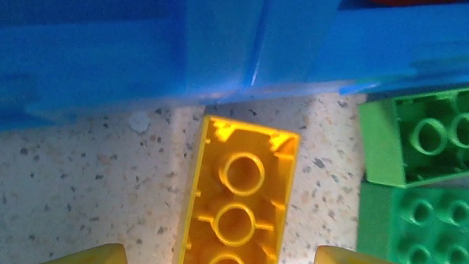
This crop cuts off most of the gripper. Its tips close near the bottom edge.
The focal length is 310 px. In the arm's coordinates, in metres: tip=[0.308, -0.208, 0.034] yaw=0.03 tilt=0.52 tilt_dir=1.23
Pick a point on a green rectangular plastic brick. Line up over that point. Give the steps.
Green rectangular plastic brick: at (415, 135)
Going straight down, the gripper lands at: (218, 259)
Error right in the image ≈ 0.070 m
Error up in the image ≈ 0.039 m
Image right, in the arm's axes = (cos(yaw), sin(yaw)) = (cos(0.03), sin(0.03)) = (1.000, 0.030)
Image up, in the arm's axes = (-sin(yaw), cos(yaw)) = (-0.030, 1.000)
Move = error right · image right + error up · image up = 0.070 · (1.000, 0.030) + 0.039 · (-0.030, 1.000) = (0.069, 0.041) m
Target = tip + move = (0.308, -0.208) + (0.069, 0.041) = (0.377, -0.167) m
Length of the move = √(0.069² + 0.041²) = 0.080 m
Lined up already (within 0.02 m)? 0.080 ≥ 0.02, so no
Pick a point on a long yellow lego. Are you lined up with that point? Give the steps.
Long yellow lego: at (242, 170)
Going straight down, the gripper lands at: (218, 259)
Error right in the image ≈ 0.009 m
Error up in the image ≈ 0.027 m
Image right, in the arm's axes = (cos(yaw), sin(yaw)) = (cos(0.03), sin(0.03)) = (1.000, 0.030)
Image up, in the arm's axes = (-sin(yaw), cos(yaw)) = (-0.030, 1.000)
Move = error right · image right + error up · image up = 0.009 · (1.000, 0.030) + 0.027 · (-0.030, 1.000) = (0.008, 0.027) m
Target = tip + move = (0.308, -0.208) + (0.008, 0.027) = (0.316, -0.181) m
Length of the move = √(0.008² + 0.027²) = 0.028 m
Lined up (within 0.02 m)? 0.028 ≥ 0.02, so no
